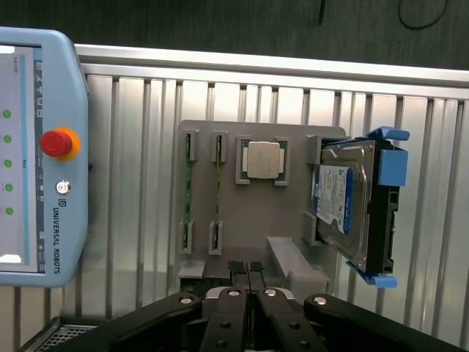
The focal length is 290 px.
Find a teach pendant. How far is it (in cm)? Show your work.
Location: (37, 161)
Endpoints: (44, 29), (44, 287)
Apparent size = 287 − 29 = 258 px
Actual size ≈ 29.4 cm
Depth = focal length × actual size / apparent size = 290 × 29.4 / 258 = 33.0 cm
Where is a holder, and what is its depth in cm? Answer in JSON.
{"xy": [253, 220], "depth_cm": 36.4}
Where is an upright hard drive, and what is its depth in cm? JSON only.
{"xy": [344, 202], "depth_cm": 25.7}
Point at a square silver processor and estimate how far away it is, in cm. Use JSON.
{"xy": [264, 160], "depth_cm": 34.6}
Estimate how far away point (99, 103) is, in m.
0.358
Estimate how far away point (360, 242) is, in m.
0.225
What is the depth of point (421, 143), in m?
0.369
